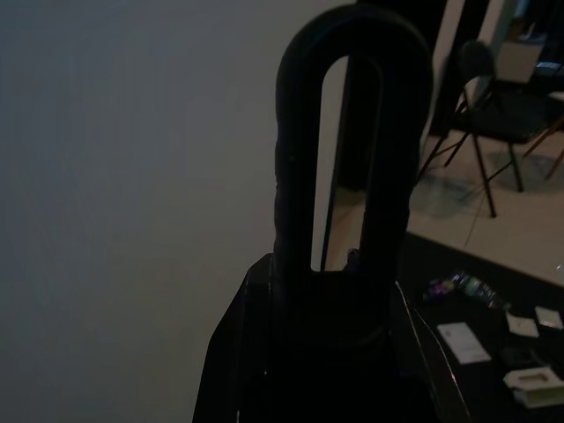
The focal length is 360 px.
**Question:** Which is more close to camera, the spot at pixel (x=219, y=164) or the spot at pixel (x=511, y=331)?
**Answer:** The spot at pixel (x=219, y=164) is closer to the camera.

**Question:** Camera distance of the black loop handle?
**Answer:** That's 6 cm.

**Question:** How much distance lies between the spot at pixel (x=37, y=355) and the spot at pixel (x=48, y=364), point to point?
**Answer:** Roughly 2 cm in a straight line.

